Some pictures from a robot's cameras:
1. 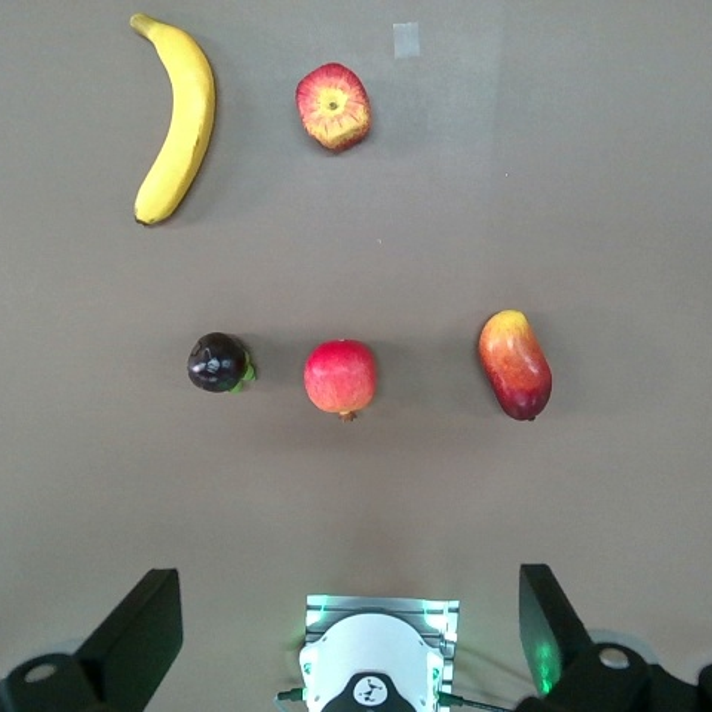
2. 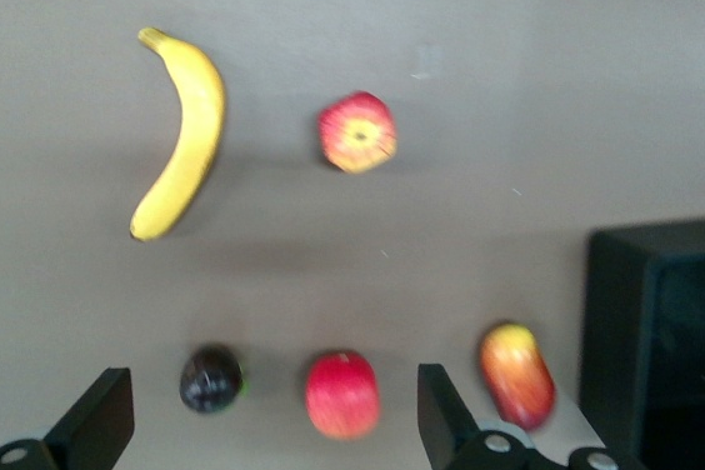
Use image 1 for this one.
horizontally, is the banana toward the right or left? Left
